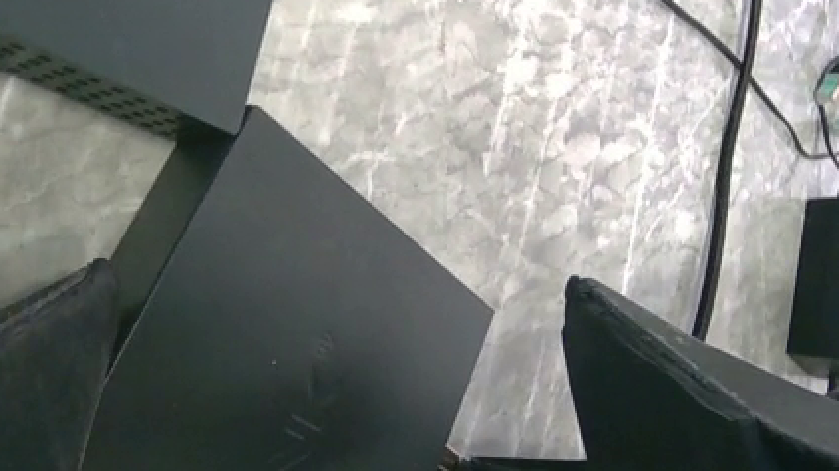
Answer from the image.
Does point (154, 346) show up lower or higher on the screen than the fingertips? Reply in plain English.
Point (154, 346) is lower in the photo.

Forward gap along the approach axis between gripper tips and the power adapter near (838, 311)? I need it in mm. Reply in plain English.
Roughly 165 millimeters.

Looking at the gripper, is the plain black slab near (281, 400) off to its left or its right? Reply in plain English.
That's left.

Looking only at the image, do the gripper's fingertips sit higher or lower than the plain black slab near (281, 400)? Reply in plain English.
The gripper's fingertips are higher in the image.

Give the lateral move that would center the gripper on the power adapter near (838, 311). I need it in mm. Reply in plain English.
Just about 285 millimeters to the right.

